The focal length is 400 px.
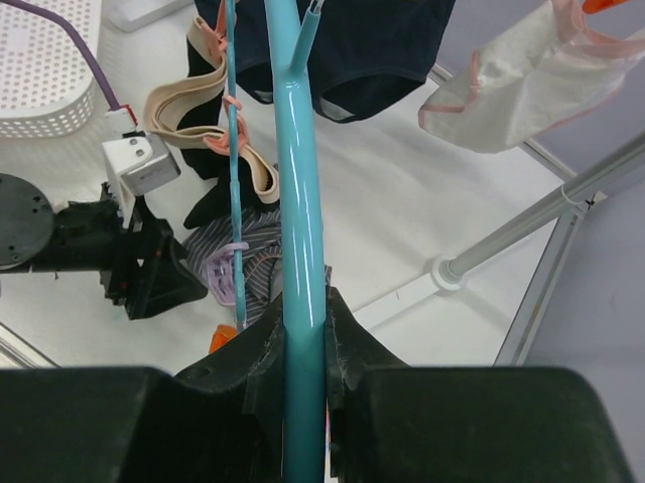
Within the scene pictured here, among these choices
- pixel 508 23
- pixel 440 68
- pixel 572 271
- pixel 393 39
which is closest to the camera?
pixel 393 39

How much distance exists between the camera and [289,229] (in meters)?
0.112

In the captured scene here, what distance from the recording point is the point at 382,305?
534 mm

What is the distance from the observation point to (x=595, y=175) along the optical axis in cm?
33.2

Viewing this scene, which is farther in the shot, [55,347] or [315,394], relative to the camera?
[55,347]

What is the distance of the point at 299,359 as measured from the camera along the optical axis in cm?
10.3

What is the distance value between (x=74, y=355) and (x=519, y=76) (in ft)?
1.832

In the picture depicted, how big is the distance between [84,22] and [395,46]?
0.467 meters

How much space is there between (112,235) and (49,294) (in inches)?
7.85

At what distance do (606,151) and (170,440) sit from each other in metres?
0.845

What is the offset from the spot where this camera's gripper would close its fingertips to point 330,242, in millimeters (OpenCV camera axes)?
(13, -23, 414)

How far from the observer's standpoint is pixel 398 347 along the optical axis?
21.21 inches

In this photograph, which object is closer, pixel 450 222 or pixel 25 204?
pixel 25 204

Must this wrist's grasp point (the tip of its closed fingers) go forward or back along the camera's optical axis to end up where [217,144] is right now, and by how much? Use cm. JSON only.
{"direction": "forward", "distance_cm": 14.0}

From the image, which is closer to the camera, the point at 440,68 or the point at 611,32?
the point at 611,32

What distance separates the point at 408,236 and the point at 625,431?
1.111ft

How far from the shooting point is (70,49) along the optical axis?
0.549m

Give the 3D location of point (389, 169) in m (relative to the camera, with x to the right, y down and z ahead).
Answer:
(0.102, -0.118, 0.626)

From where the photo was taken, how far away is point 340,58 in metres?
0.402

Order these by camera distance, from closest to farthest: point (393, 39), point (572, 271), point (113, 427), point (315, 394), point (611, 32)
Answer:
point (113, 427) → point (315, 394) → point (393, 39) → point (611, 32) → point (572, 271)

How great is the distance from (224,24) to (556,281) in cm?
63.3

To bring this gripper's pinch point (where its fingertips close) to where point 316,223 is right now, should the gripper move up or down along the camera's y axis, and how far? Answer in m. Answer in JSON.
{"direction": "up", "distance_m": 0.025}

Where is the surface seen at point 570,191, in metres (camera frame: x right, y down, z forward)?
(0.221, -0.047, 0.354)

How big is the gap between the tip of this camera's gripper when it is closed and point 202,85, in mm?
257

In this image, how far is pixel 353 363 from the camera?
78 mm

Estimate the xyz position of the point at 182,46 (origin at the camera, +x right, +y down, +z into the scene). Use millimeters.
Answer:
(-216, -302, 603)

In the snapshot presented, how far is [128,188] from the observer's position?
0.312m
